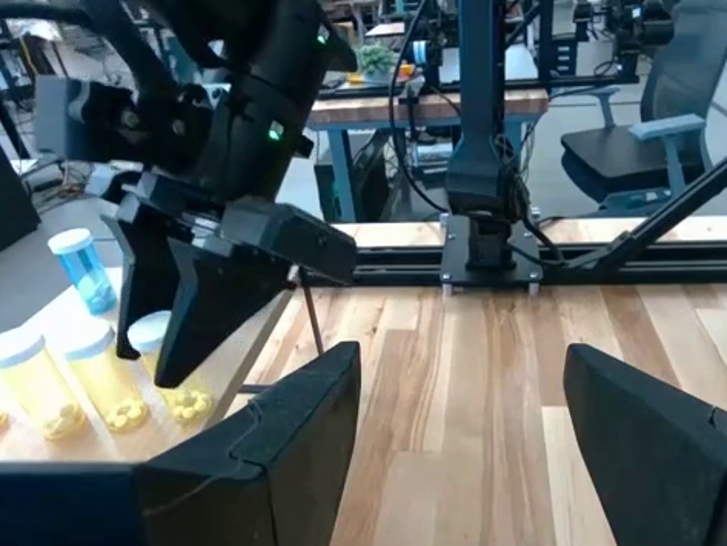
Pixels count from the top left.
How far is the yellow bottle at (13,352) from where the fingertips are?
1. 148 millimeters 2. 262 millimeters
2. 262 millimeters
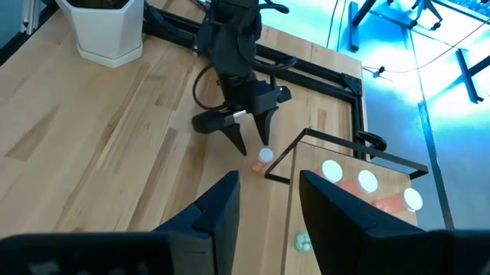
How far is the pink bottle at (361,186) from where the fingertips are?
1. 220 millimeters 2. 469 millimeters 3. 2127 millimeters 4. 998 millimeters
1. 220 millimeters
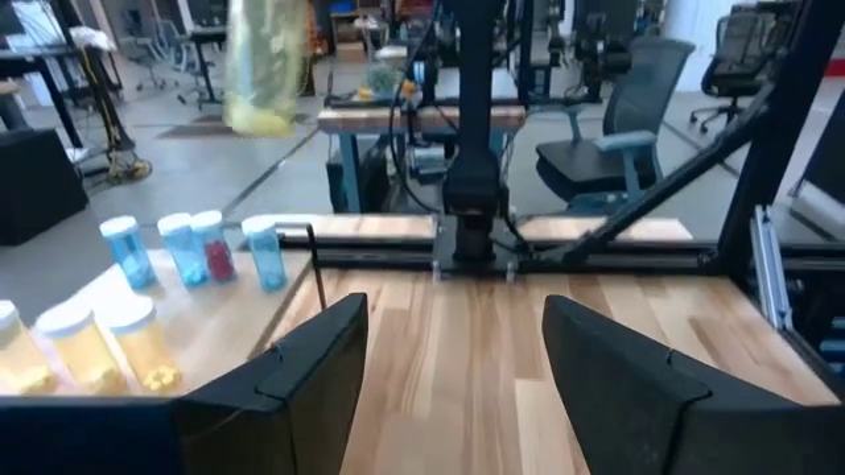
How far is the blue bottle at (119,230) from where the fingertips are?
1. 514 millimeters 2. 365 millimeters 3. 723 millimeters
2. 365 millimeters
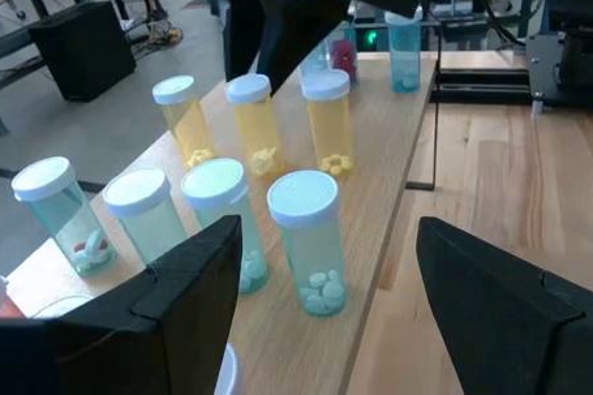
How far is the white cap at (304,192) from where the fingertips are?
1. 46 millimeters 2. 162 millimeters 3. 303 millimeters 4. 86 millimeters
1. 46 millimeters
